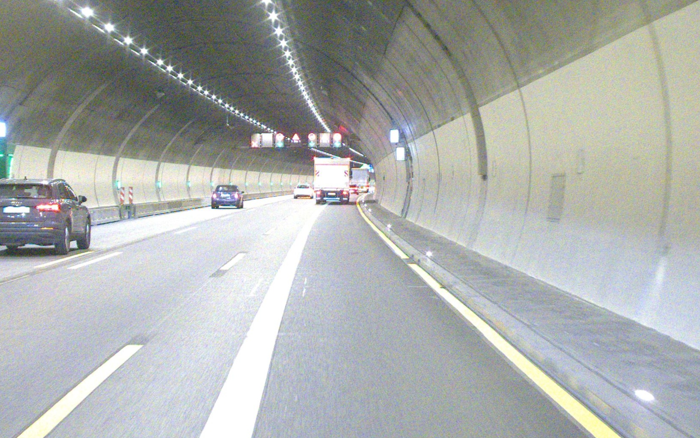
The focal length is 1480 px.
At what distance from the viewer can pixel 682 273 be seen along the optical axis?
46.4 feet

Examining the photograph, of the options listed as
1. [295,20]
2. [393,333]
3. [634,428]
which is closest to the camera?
[634,428]

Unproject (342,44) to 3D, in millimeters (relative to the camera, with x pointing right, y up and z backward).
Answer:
(-270, 6493, -55262)

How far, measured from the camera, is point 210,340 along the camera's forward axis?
1477 cm

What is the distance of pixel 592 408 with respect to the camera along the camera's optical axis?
1034 centimetres

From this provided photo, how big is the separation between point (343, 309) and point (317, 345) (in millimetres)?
3806

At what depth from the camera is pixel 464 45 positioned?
30480 mm

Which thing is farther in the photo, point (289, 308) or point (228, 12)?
point (228, 12)

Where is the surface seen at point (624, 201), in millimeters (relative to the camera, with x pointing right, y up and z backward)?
(3258, 205, -17571)

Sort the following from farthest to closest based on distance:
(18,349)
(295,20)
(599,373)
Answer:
(295,20)
(18,349)
(599,373)

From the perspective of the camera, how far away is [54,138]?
67.0 meters

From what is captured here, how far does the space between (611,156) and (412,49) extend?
70.9 feet

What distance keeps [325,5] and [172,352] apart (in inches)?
1303

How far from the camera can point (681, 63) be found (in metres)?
14.3

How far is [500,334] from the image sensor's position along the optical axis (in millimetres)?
15166

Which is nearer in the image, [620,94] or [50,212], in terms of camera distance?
[620,94]

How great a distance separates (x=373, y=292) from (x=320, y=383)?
9190 mm

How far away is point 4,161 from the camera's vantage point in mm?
61465

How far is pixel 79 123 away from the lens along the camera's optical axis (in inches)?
2799

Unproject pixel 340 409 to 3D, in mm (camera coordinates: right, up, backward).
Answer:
(-63, -1318, -10314)

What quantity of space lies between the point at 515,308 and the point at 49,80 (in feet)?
144

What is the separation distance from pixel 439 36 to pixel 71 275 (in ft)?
38.5

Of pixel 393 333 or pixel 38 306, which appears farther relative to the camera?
pixel 38 306
